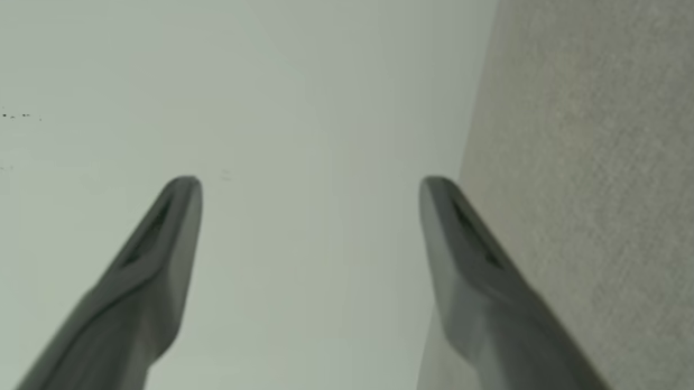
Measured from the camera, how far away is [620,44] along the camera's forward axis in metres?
0.226

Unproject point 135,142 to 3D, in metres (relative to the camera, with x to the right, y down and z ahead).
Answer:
(-0.275, -0.068, 0.687)

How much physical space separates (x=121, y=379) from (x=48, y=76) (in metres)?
0.659

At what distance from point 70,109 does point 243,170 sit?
23.1 centimetres

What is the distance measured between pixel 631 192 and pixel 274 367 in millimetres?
895

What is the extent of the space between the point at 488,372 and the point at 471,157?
0.391 m

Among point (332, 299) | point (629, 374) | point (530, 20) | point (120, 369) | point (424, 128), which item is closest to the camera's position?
point (120, 369)

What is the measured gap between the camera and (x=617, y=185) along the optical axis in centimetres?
23.3

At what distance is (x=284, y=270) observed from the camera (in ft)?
2.793

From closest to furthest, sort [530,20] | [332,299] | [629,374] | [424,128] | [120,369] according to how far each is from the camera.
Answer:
[120,369]
[629,374]
[530,20]
[424,128]
[332,299]

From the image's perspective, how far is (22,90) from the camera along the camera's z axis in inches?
24.72

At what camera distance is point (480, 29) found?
609 mm

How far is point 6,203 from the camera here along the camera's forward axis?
0.737 meters

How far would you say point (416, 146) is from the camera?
711mm

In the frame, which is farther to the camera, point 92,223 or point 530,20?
point 92,223

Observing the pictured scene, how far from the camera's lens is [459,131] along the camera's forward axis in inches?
27.51

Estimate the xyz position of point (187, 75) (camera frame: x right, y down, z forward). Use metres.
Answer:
(-0.189, -0.142, 0.629)

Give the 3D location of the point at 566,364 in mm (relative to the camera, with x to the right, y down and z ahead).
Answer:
(27, 21, 71)

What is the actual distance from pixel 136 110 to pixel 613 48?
0.567 metres

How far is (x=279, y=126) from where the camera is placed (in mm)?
679

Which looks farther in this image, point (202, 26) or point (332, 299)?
point (332, 299)

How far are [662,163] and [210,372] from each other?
966 mm

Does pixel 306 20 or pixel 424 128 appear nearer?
pixel 306 20
